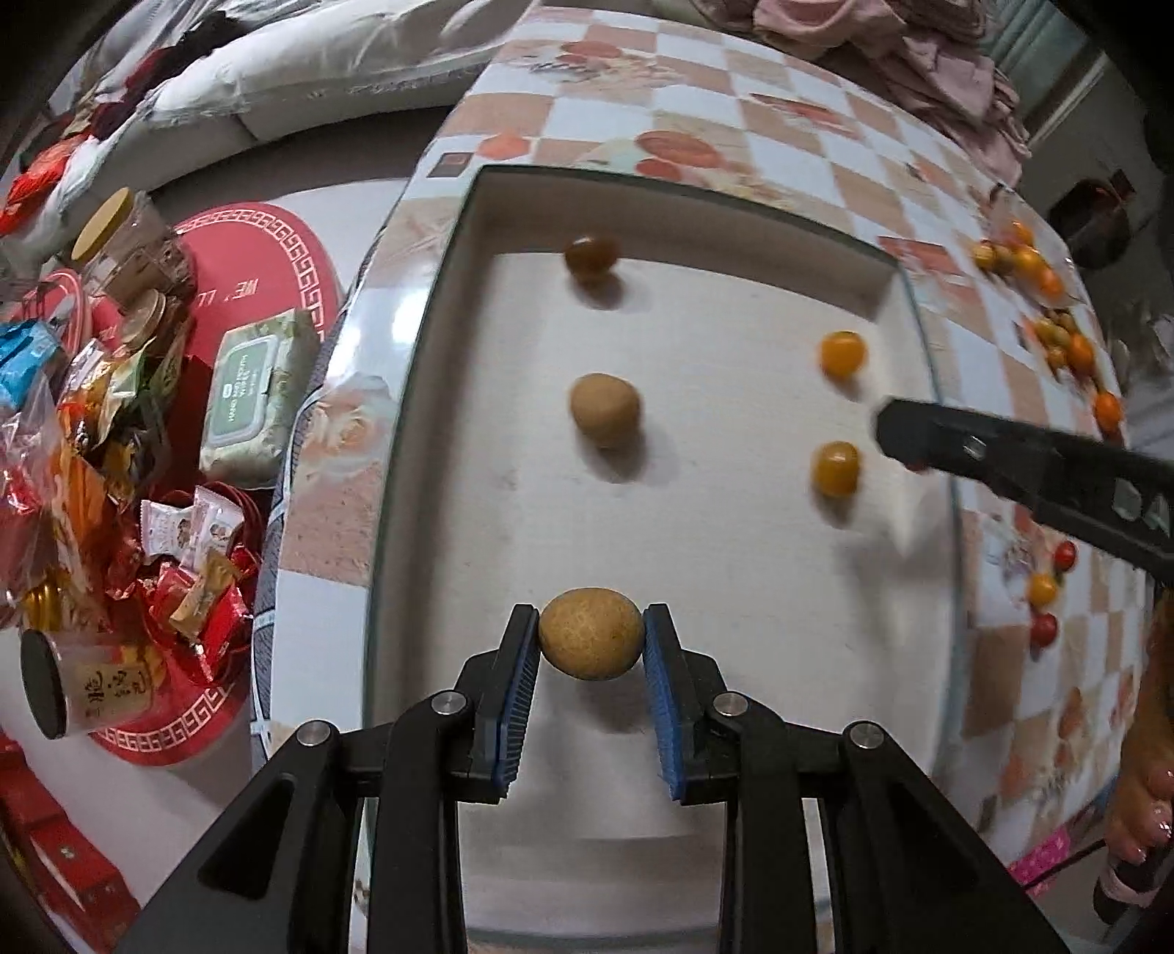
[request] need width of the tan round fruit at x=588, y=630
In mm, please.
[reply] 26 millimeters
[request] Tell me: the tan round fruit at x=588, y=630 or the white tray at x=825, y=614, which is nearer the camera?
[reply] The tan round fruit
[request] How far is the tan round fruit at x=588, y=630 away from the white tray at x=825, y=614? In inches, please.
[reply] 4.3 inches
